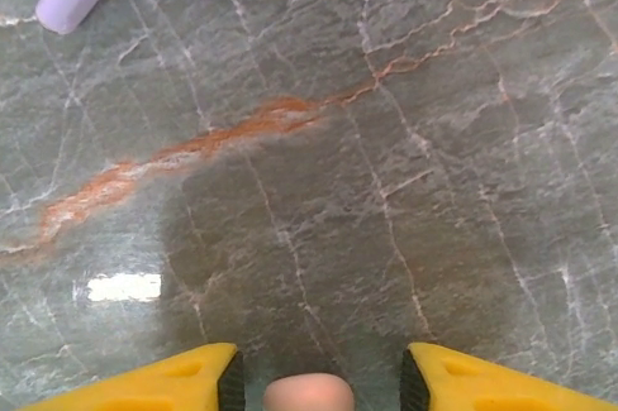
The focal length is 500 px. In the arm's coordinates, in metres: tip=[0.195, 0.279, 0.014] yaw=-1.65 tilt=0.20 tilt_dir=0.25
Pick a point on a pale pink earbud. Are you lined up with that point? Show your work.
Pale pink earbud: at (309, 405)
Spot straight below the gripper: (323, 365)
Gap right in the picture ≈ -0.003 m
Gap up in the picture ≈ -0.002 m
Picture right, in the arm's axes = (cos(yaw), sin(yaw)) = (cos(-1.65), sin(-1.65)) = (-0.079, -0.997)
Picture up, in the arm's axes = (-sin(yaw), cos(yaw)) = (0.997, -0.079)
Move = gap right × picture right + gap up × picture up = -0.003 × (-0.079, -0.997) + (-0.002) × (0.997, -0.079) = (-0.002, 0.003) m
Target = tip + move = (0.195, 0.279) + (-0.002, 0.003) = (0.193, 0.282) m
Length of the move = √((-0.002)² + 0.003²) = 0.004 m
Lined up (within 0.02 m)? 0.004 < 0.02, so yes
